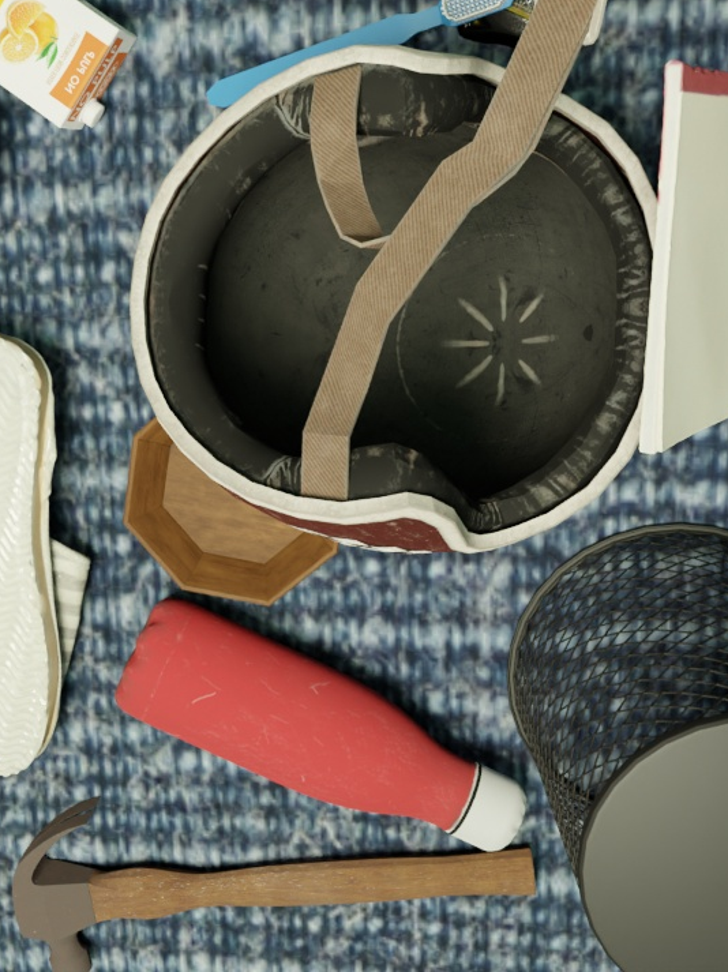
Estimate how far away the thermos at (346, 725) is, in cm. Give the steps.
Edges: (134, 644), (522, 823)
True span across the view ≈ 24.4 cm
Span in pixels = sqrt((522 - 134)^2 + (823 - 644)^2) = 427 px
Focal length ≈ 1250 px
Distance = focal length * true span / span in pixels = 1250 * 24.4 / 427 = 71.4 cm
